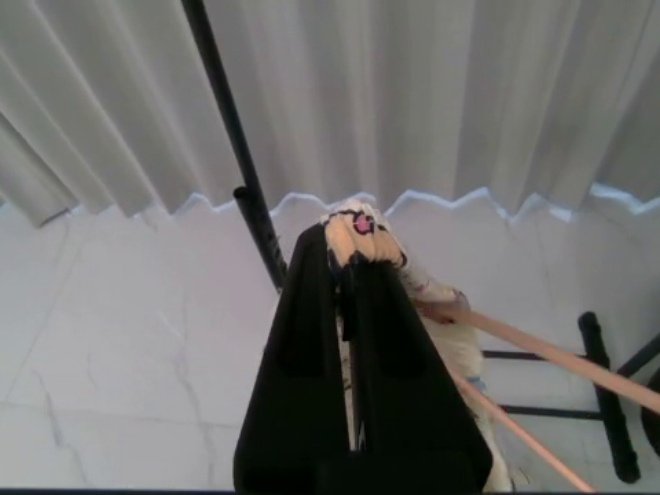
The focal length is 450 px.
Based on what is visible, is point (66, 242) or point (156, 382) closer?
point (156, 382)

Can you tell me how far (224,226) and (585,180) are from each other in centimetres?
114.0

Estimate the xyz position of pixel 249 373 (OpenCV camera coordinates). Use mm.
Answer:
(-228, 357, 1241)

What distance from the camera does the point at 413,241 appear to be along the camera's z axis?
145.0cm

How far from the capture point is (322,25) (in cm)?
106.8

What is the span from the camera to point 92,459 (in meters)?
1.143

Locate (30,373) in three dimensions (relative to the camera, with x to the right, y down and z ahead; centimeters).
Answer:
(-93.5, 39.5, 131.2)

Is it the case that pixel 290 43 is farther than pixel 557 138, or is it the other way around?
pixel 557 138

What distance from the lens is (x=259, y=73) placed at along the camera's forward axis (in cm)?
120.6

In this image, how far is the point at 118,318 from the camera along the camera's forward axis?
1399 millimetres

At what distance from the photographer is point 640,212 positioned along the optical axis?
1426 mm

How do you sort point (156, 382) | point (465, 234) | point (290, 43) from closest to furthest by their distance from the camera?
point (290, 43) < point (156, 382) < point (465, 234)

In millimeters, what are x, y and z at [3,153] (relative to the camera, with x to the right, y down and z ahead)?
(-1140, -330, 1460)

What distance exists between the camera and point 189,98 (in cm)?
125.6

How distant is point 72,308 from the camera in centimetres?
143.7

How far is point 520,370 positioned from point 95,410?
3.867 feet

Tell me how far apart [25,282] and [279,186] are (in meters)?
0.986

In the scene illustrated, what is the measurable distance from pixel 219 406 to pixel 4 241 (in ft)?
3.801

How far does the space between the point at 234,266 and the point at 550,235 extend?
1001 millimetres

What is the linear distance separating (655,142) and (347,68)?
858mm

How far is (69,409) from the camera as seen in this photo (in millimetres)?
1234

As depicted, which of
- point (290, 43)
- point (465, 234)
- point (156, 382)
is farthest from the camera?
point (465, 234)
